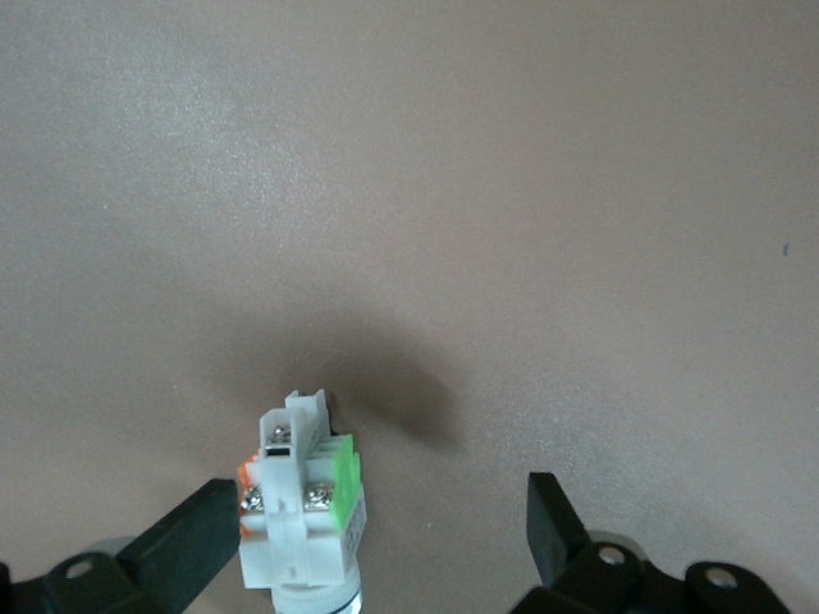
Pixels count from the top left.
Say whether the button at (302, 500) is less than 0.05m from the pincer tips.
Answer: yes
